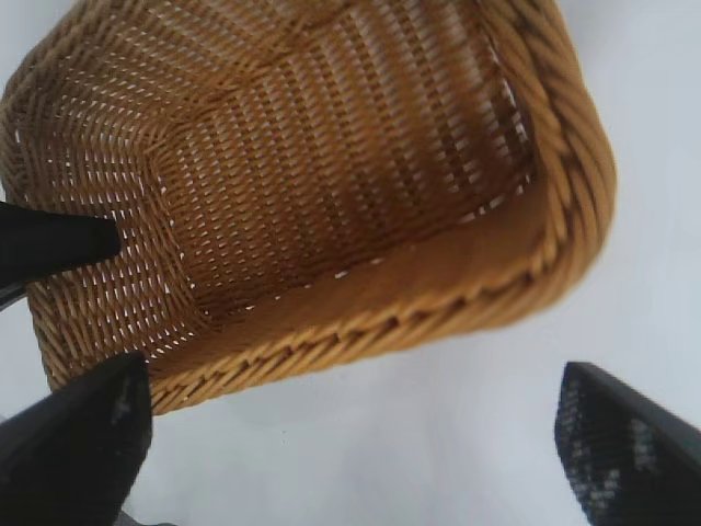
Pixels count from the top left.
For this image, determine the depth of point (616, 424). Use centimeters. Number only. 9.7
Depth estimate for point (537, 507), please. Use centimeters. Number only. 28.8
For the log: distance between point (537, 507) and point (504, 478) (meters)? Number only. 0.021
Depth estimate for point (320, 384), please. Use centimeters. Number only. 36.4
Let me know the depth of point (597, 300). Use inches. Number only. 10.6
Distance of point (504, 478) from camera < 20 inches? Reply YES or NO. YES
